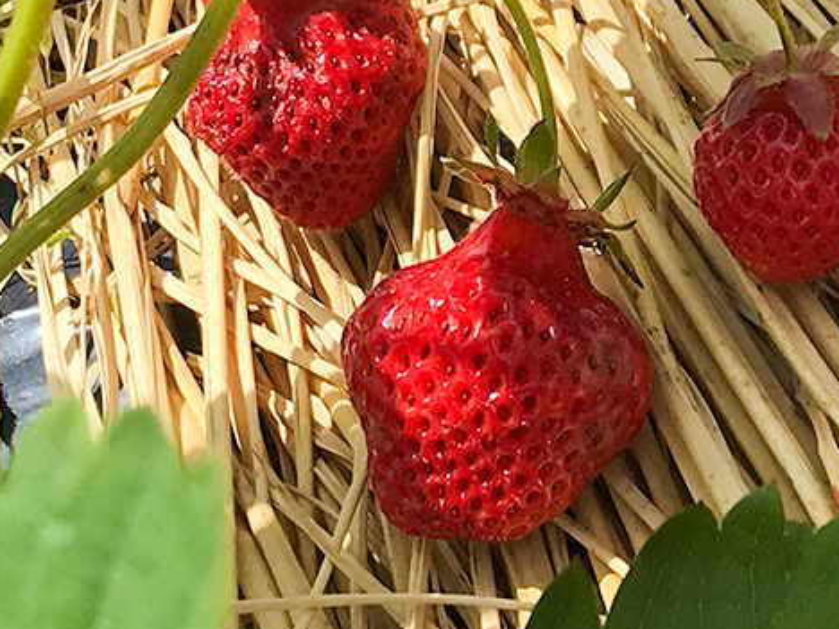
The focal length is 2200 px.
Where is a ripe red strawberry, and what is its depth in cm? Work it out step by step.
Position in the image: (495, 375)
Endpoints: (434, 533), (560, 199)
Apparent span = sqrt((560 - 434)**2 + (533 - 199)**2) = 357 px
Real span ~ 4.4 cm
Distance = focal length * real span / apparent span = 2200 * 4.4 / 357 = 27.1 cm
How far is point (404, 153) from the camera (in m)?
0.316
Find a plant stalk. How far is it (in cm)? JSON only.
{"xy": [95, 172], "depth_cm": 22.3}
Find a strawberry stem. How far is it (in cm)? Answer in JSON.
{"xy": [0, 15], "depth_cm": 23.7}
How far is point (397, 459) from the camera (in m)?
0.275
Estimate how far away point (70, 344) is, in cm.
31.0
